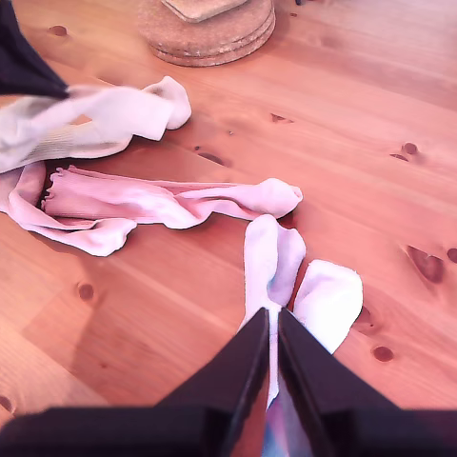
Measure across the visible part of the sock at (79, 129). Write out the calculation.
Real size ≈ 6.8 cm
Edge pixels: (72, 87), (84, 157)
Apparent size = sqrt((84 - 72)^2 + (157 - 87)^2) = 71 px
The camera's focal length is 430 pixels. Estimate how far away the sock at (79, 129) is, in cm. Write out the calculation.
Depth = focal length * real size / apparent size = 430 * 6.8 / 71 = 41.2 cm
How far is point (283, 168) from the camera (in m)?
0.434
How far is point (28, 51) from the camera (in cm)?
35.9
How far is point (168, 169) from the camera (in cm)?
44.4
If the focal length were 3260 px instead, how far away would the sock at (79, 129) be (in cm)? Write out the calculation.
Depth = focal length * real size / apparent size = 3260 * 6.8 / 71 = 312.2 cm
